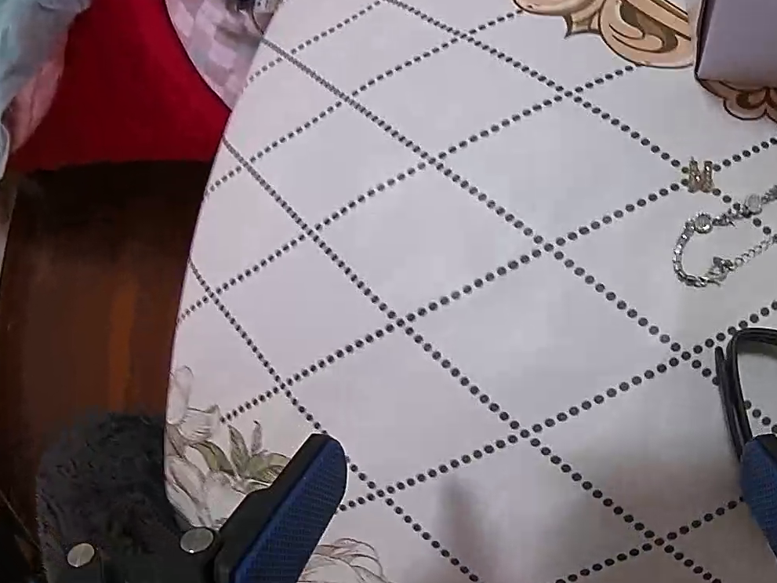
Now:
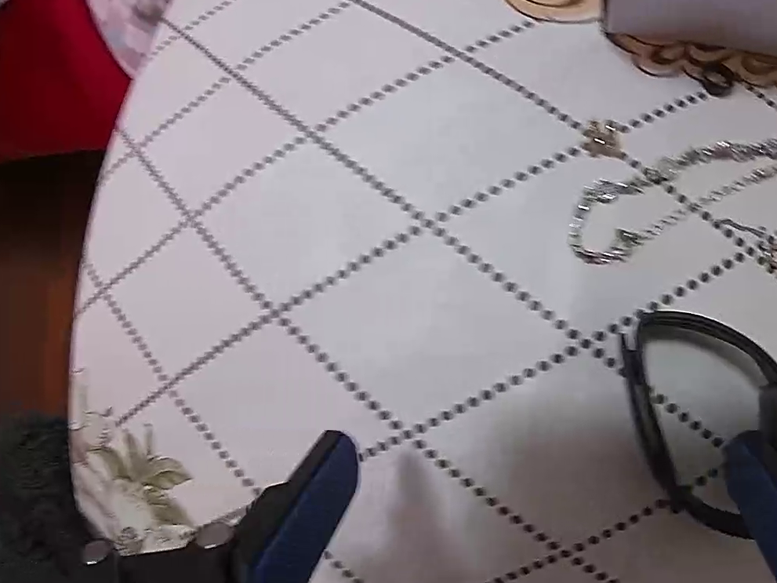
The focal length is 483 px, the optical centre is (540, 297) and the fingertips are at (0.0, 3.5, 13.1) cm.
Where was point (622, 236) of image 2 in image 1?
[717, 262]
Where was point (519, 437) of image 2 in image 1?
[624, 437]
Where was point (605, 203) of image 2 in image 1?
[702, 233]
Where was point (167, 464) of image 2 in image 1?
[274, 459]
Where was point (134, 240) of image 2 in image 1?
[247, 249]
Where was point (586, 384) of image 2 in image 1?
[684, 391]
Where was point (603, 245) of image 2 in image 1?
[701, 270]
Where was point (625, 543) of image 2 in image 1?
[710, 533]
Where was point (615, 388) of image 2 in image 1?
[709, 394]
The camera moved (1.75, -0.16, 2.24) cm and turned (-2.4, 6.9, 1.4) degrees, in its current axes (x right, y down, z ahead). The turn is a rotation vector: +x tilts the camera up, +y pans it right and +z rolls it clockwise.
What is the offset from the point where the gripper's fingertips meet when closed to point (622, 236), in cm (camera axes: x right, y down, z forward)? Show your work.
Match in image 1: (717, 262)
Lens distortion: too large to triangulate
Depth by eye ~ 15.3 cm
Right of the camera = (x - centre x) * depth / focal length = (622 - 540) * 15.3 / 483 = 2.6 cm
Down from the camera = (y - centre y) * depth / focal length = (236 - 297) * 15.3 / 483 = -1.9 cm
From the fingertips = (right, down, depth) - fingertips = (2.6, -1.9, 15.3) - (0.0, 3.5, 13.1) = (2.6, -5.4, 2.2) cm
Would the fingertips close on that exact spot? no
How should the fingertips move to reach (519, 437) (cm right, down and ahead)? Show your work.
Match in image 1: (624, 437)
Lens distortion: too large to triangulate
Depth by eye ~ 14.5 cm
Right of the camera = (x - centre x) * depth / focal length = (519 - 540) * 14.5 / 483 = -0.6 cm
Down from the camera = (y - centre y) * depth / focal length = (437 - 297) * 14.5 / 483 = 4.2 cm
From the fingertips = (right, down, depth) - fingertips = (-0.6, 4.2, 14.5) - (0.0, 3.5, 13.1) = (-0.6, 0.7, 1.4) cm
Would the fingertips close on that exact spot? maybe
